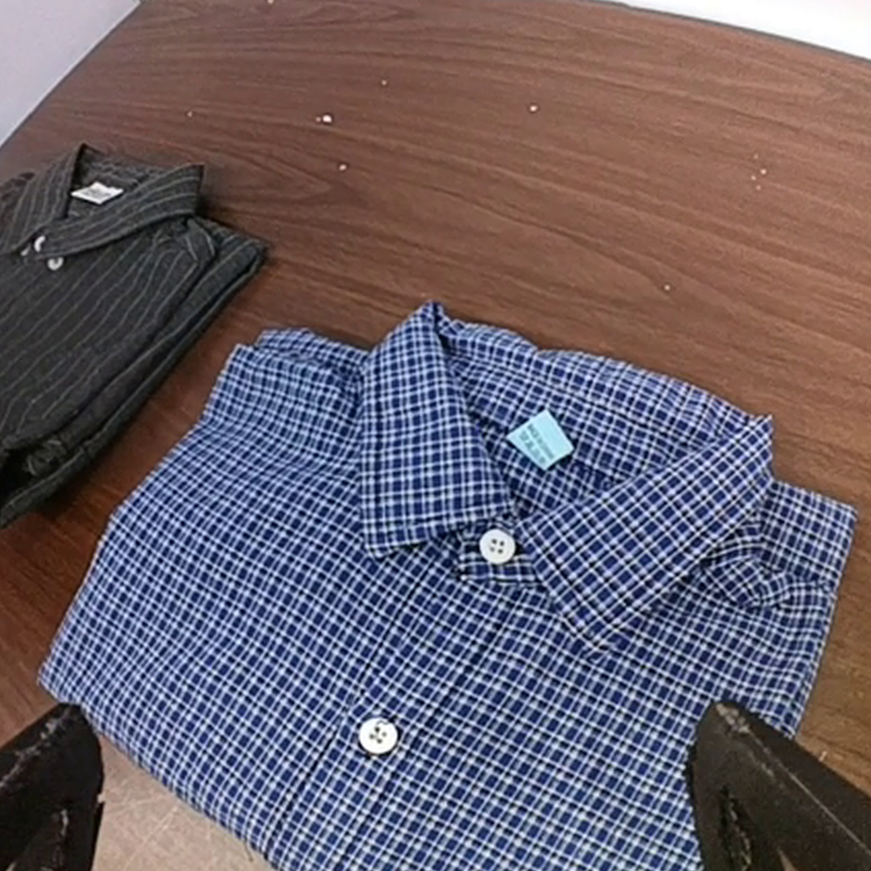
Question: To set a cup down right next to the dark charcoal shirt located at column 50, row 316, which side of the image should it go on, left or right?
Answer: Left.

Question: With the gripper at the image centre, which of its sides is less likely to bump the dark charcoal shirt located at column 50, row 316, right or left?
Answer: Right.

